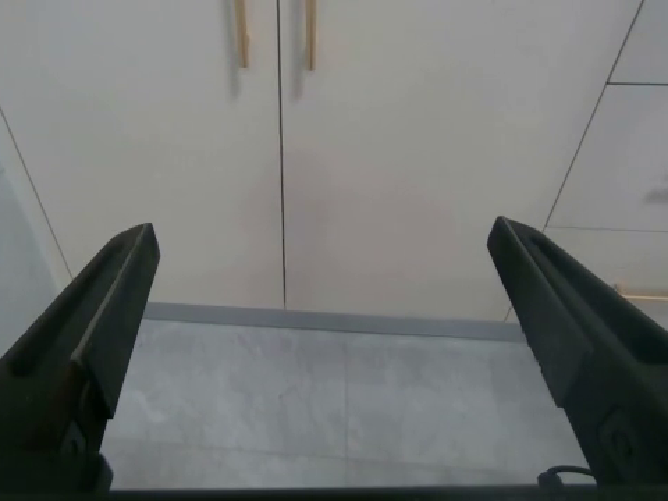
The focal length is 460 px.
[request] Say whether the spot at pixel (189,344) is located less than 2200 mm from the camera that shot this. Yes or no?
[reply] Yes.
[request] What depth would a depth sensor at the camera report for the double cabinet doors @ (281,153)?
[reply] Somewhere near 662 mm.
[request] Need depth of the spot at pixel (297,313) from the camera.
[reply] Depth: 952 mm.
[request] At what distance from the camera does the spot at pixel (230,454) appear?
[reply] It's about 776 mm away.
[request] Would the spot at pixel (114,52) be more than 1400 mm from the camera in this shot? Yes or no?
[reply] No.
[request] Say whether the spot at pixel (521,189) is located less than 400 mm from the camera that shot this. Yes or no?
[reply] No.
